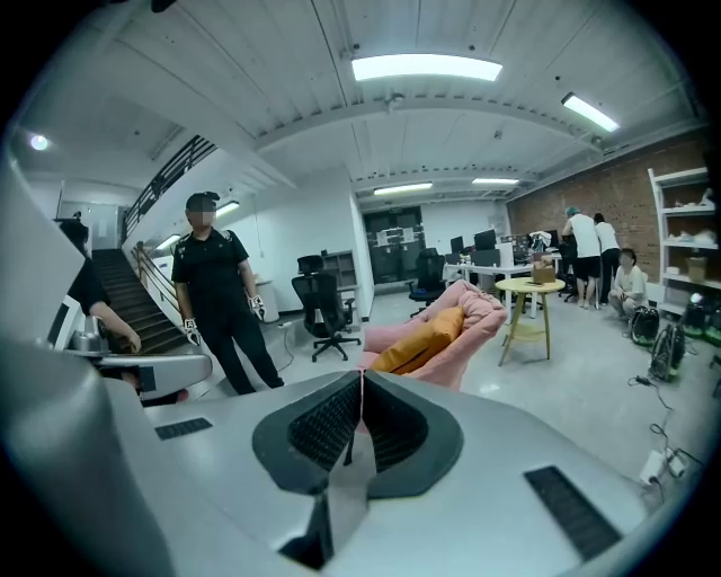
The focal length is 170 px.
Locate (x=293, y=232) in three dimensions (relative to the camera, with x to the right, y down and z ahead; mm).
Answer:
(-1224, -1018, 2929)

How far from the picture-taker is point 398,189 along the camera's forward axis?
3076 mm

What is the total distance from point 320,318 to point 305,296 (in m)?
0.278

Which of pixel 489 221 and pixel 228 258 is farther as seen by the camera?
pixel 489 221

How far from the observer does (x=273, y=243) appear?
3.001 metres

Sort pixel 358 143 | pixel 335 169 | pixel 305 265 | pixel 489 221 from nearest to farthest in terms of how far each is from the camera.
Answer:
pixel 305 265
pixel 358 143
pixel 335 169
pixel 489 221

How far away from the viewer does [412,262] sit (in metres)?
4.981

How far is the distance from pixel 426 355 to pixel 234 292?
1264 mm

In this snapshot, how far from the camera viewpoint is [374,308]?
3.779 m

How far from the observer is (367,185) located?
3323mm

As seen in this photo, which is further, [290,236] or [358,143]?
[290,236]

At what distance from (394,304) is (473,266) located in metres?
1.812

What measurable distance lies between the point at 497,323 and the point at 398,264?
4828 millimetres

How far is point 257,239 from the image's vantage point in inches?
119.18

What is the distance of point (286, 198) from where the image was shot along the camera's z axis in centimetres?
286.0

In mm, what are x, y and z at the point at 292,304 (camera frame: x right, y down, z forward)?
(-1293, 318, 3110)

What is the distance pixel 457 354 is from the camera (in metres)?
0.400

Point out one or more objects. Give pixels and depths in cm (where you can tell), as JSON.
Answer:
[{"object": "pillow", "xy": [424, 342], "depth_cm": 49.8}, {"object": "staircase", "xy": [135, 298]}]
